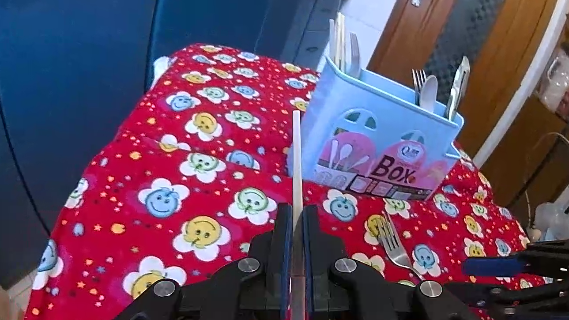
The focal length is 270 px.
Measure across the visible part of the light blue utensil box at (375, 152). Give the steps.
Actual span: about 12.7 cm
Endpoints: (364, 193), (397, 82)
Apparent span = sqrt((397 - 364)^2 + (193 - 82)^2) = 116 px
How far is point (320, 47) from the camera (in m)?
1.55
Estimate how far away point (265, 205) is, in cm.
22.3
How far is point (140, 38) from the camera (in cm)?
50.8
